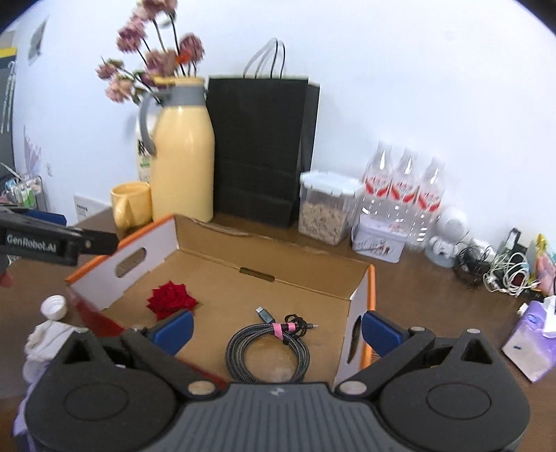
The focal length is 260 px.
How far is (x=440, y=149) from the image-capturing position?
0.468 meters

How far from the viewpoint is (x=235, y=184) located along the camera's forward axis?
22.56 inches

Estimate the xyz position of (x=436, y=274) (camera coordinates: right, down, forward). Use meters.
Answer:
(0.336, 0.050, 0.476)

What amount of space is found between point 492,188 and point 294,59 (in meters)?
0.565

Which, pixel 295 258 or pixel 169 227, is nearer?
pixel 295 258

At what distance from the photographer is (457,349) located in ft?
0.214

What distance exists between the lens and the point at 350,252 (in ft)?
1.673

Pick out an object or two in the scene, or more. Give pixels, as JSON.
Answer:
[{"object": "water bottles", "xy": [403, 188]}]

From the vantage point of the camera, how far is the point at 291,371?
261mm

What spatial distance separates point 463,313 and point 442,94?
46.3 centimetres

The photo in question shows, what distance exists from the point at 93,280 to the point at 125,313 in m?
0.063

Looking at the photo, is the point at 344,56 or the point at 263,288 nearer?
the point at 263,288

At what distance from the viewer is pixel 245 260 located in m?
0.401

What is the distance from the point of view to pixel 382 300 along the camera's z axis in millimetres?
384

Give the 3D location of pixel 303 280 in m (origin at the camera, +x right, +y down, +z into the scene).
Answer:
(0.038, 0.043, 0.382)

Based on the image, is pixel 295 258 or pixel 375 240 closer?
pixel 295 258

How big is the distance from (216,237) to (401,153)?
43.7 centimetres

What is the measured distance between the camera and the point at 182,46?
0.380 meters
